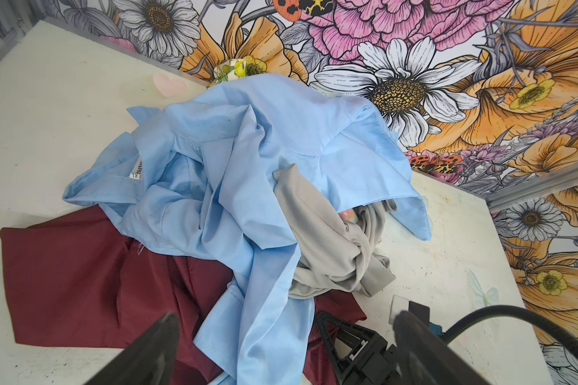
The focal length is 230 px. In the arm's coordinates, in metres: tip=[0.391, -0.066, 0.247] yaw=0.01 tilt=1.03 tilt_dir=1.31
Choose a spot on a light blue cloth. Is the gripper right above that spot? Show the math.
Light blue cloth: pixel (234, 159)
Going straight down, the gripper lands at: (220, 331)
Gap right in the picture ≈ -0.013 m, after correcting for the viewing angle (in raw pixels, the point is right of the landing spot)
Gap up in the picture ≈ 0.151 m
Picture right, in the arm's axes = (cos(yaw), sin(yaw)) = (cos(0.01), sin(0.01)) = (1.000, 0.010)
Picture up, in the arm's axes = (-sin(yaw), cos(yaw)) = (-0.010, 1.000)
Move = gap right × picture right + gap up × picture up = -0.013 × (1.000, 0.010) + 0.151 × (-0.010, 1.000) = (-0.015, 0.151) m
New position = tip + move = (0.391, -0.066) + (-0.015, 0.151) = (0.376, 0.085) m
Distance to move = √((-0.015)² + 0.151²) = 0.152 m
Lined up (within 0.02 m)? 0.152 ≥ 0.02, so no
